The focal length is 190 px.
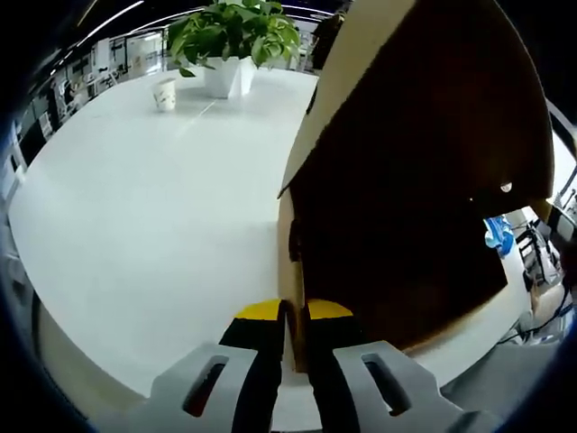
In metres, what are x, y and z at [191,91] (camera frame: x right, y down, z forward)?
(-0.339, -0.401, 0.458)

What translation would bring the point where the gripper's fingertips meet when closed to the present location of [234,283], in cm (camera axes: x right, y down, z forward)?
(-5.6, 1.7, 4.6)

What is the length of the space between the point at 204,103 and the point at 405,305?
1.907ft

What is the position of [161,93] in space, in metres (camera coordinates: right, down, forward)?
(-0.328, -0.297, 0.308)

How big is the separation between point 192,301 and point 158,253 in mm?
69

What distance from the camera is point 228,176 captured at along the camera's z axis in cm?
25.3

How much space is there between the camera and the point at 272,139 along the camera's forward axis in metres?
0.329

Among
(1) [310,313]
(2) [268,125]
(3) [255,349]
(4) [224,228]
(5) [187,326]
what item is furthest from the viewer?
(2) [268,125]

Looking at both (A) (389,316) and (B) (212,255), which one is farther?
(B) (212,255)

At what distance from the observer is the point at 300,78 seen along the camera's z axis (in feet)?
2.335

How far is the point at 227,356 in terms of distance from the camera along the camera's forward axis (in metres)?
0.053

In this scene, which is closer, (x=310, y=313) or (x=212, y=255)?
(x=310, y=313)

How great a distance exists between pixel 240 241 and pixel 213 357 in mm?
152

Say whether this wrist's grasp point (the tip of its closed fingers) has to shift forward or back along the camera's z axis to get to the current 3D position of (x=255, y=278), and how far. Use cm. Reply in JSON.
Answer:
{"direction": "forward", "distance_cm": 5.4}

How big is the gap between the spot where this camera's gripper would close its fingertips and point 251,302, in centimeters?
6.3

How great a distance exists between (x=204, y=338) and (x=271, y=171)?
9.07 inches

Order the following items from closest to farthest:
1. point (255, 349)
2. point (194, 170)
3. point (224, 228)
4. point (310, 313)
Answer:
point (255, 349), point (310, 313), point (224, 228), point (194, 170)

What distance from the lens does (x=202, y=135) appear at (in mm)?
304

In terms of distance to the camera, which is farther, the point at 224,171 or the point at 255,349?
the point at 224,171

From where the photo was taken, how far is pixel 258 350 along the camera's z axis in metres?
0.061

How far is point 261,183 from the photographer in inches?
10.06

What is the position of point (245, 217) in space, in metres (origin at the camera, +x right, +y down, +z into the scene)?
(-0.058, 0.004, 0.218)

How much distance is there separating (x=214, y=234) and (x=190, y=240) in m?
0.028

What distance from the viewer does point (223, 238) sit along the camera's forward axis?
0.196m

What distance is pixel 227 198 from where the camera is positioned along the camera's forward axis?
230 mm

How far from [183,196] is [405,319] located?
0.977 ft

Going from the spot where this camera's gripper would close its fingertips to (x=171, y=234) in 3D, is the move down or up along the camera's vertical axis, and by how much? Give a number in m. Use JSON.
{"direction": "up", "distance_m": 0.027}
